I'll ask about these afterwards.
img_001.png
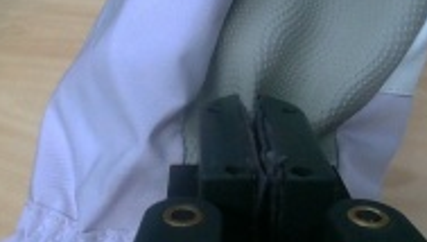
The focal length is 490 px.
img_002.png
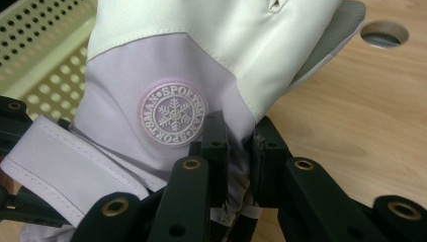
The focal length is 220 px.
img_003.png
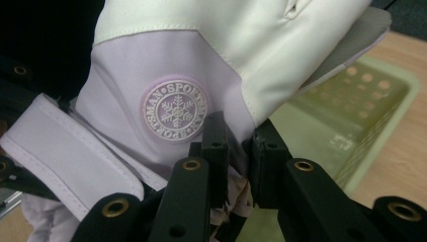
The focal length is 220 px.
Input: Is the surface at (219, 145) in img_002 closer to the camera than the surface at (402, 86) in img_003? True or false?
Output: True
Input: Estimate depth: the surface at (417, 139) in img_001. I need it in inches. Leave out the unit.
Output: 9.3
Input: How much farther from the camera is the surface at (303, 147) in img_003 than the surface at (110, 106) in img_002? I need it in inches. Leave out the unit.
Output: 6.4
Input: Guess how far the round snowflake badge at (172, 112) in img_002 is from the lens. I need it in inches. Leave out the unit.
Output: 3.6
